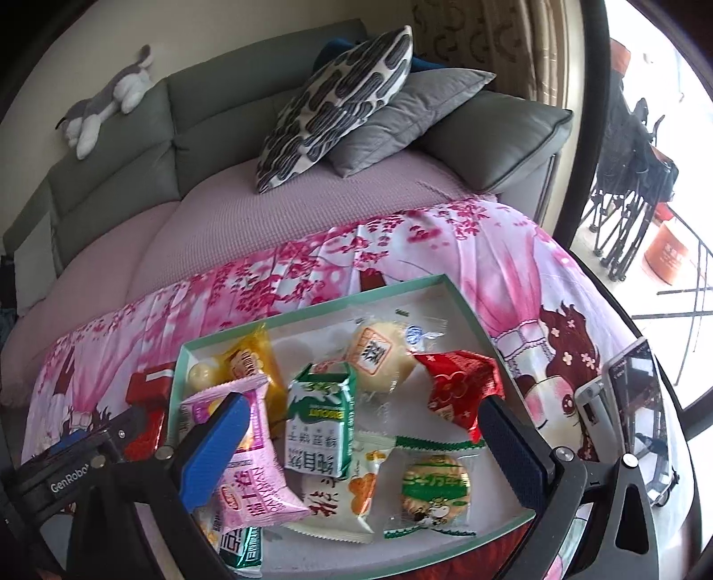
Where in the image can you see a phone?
(633, 411)

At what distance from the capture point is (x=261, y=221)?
428 millimetres

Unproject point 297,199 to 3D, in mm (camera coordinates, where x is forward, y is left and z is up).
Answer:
(445, 112, 203)

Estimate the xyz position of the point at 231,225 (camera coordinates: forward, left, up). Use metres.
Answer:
(0.433, 0.232, 0.158)

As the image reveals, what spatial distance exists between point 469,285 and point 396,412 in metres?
0.164

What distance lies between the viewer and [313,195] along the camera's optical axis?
0.446 m

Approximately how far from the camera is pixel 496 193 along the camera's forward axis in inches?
17.58

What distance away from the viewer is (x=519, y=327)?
241 mm

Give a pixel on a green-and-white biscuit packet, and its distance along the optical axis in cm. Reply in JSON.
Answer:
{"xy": [321, 424], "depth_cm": 16.0}

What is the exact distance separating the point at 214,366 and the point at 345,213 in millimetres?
300

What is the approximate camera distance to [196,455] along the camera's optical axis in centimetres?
6.5

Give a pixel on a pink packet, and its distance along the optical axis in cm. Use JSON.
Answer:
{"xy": [254, 464], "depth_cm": 14.4}

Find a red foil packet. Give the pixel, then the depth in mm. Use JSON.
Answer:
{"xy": [464, 388], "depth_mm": 177}

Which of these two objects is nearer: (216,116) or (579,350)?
(579,350)

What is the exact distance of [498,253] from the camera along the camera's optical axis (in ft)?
1.027

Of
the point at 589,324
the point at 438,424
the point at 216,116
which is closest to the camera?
the point at 438,424

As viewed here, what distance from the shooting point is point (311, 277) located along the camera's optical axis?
1.069ft

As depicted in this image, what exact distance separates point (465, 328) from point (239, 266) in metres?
0.312

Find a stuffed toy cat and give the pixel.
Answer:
[107, 101]

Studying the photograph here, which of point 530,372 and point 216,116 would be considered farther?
point 216,116

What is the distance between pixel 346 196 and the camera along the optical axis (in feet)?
1.428

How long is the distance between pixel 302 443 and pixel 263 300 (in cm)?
19.9
